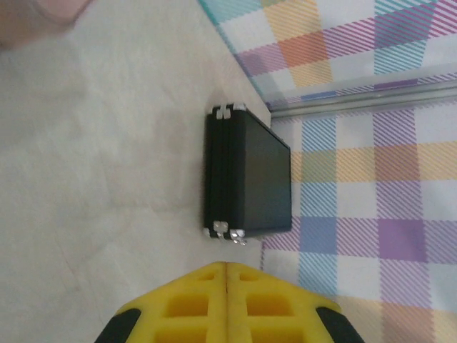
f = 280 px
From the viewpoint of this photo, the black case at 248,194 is 420 millimetres away.
